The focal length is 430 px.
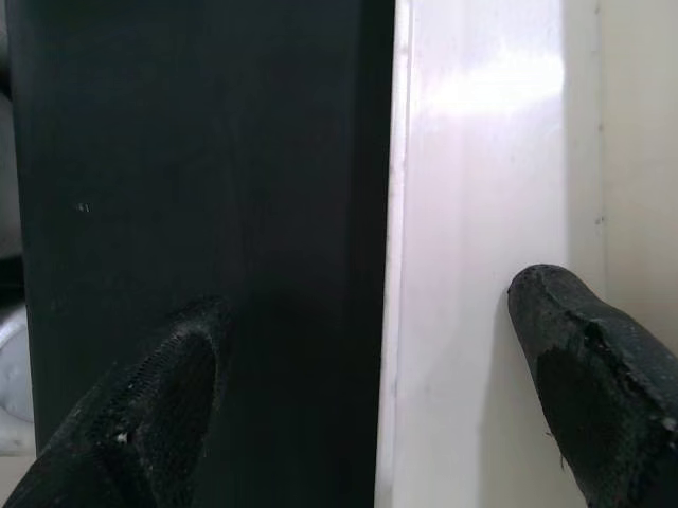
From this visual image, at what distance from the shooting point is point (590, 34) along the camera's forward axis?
116mm

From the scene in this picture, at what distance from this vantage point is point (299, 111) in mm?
122

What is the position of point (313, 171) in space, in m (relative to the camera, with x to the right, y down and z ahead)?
(-0.007, -0.022, 0.120)

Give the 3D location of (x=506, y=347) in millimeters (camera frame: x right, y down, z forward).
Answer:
(42, 24, 106)

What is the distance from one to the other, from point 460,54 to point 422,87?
0.01 meters

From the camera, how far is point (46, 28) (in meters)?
0.13

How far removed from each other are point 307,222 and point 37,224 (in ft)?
0.27

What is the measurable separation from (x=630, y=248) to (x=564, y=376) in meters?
0.05

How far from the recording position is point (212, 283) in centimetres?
12.1

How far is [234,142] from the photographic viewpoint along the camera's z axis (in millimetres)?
123

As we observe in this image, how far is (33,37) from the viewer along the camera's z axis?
12.9 cm

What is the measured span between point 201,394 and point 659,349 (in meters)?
0.08

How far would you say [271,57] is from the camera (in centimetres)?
12.4

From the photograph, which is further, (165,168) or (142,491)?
(165,168)

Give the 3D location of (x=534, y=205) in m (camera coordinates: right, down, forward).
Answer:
(0.051, -0.012, 0.111)

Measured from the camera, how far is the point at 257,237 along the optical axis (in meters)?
0.12

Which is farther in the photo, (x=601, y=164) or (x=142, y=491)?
(x=601, y=164)

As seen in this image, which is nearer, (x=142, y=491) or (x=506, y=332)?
(x=142, y=491)

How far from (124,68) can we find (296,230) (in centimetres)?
7.2

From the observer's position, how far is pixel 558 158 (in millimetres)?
113

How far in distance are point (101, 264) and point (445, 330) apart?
0.10 m
